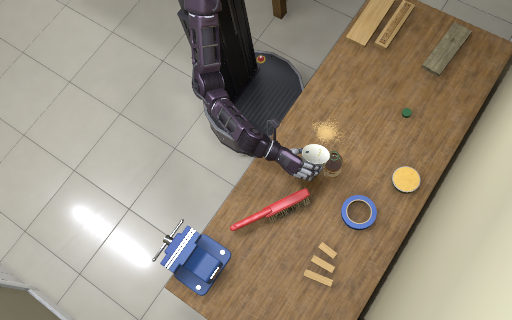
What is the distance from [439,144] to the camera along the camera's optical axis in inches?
64.20

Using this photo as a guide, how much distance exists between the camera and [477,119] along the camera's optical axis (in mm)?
1756

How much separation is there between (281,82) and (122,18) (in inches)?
47.45

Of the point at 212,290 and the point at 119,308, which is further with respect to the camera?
the point at 119,308

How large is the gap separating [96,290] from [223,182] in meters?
0.830

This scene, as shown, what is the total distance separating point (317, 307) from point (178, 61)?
5.896ft

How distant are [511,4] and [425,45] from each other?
4.349 feet

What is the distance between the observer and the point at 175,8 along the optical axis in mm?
2944

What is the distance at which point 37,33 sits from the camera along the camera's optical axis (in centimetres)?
298.8

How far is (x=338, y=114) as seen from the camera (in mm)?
1709

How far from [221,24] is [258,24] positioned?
100.1 centimetres

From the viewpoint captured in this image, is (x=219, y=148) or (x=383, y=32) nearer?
(x=383, y=32)

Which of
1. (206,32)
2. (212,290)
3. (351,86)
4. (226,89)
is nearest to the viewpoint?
(206,32)

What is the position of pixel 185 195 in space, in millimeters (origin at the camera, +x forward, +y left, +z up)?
(2512, 370, -186)

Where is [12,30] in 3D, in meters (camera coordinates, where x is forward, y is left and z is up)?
(3.017, 1.535, 0.816)

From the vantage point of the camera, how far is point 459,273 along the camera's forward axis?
1.844ft

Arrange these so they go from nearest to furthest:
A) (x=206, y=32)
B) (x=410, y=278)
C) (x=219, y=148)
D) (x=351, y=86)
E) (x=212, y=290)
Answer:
(x=410, y=278) → (x=206, y=32) → (x=212, y=290) → (x=351, y=86) → (x=219, y=148)

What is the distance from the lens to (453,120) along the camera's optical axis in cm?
165.5

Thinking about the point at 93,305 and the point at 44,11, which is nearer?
the point at 93,305

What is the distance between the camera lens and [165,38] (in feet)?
9.427

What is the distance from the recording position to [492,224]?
545mm

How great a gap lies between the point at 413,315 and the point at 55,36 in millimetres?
2882

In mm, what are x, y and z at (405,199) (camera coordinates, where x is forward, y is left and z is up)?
(1577, -493, -130)
